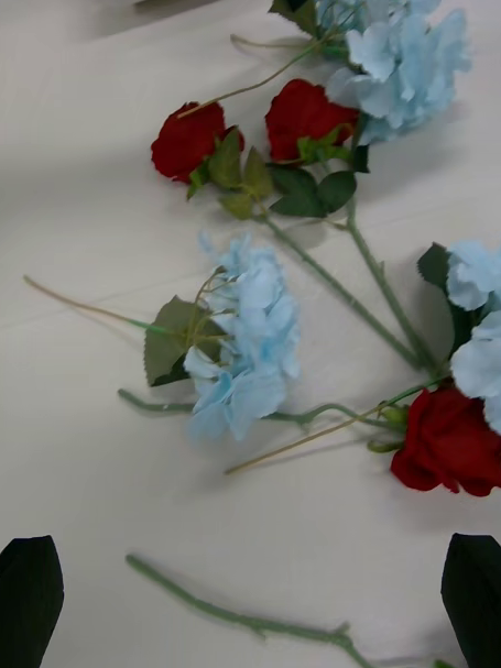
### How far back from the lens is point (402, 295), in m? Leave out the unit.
0.381

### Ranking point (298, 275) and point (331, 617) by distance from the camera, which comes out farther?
point (298, 275)

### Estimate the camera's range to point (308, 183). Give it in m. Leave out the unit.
0.420

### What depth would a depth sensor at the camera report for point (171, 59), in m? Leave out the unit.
0.558

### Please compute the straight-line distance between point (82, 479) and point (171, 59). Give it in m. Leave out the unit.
0.521

